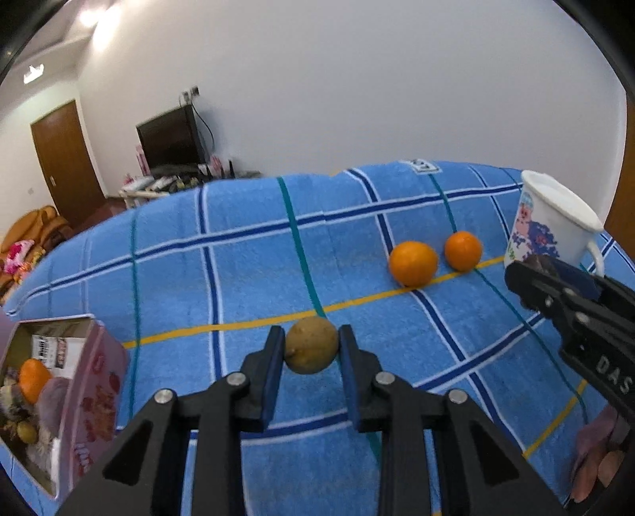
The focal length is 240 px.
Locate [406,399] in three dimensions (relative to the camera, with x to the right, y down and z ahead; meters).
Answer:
(0.031, 0.042, 0.067)

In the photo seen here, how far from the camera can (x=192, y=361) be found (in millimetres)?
149

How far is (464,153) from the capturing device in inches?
32.01

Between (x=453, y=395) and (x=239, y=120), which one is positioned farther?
(x=239, y=120)

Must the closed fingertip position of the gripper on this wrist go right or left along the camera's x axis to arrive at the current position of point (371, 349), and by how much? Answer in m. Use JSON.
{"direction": "right", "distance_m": 0.040}

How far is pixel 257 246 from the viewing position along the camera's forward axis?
0.653ft

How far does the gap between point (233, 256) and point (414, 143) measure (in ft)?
3.436

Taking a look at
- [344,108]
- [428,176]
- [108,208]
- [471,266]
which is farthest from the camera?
[108,208]

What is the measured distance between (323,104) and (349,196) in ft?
3.480

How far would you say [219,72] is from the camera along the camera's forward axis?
39.73 inches

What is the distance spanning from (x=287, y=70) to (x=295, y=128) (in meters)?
0.338

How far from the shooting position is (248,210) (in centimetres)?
20.3

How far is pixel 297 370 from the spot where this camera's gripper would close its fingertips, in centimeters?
2.5

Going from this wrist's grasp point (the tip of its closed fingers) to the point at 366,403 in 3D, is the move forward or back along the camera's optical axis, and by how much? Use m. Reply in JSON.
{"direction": "back", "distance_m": 0.059}

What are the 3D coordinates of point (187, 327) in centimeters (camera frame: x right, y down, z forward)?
(-9.6, 4.4, 17.0)

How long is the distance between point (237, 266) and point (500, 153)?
114.2 cm

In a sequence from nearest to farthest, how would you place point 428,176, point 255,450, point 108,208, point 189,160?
point 255,450 < point 428,176 < point 189,160 < point 108,208

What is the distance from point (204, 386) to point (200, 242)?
4.72 inches

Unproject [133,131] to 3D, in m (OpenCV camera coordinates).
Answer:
(-1.792, -1.423, 1.656)

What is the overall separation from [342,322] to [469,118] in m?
1.072

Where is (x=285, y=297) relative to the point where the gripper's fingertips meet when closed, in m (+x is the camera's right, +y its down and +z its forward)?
(-0.019, -0.015, 0.058)

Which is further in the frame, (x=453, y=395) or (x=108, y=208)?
(x=108, y=208)

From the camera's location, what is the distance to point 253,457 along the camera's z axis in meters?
0.100

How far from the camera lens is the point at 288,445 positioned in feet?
0.350

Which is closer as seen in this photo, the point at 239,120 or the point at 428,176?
the point at 428,176

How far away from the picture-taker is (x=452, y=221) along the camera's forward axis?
0.211m

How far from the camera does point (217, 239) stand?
19.7 cm
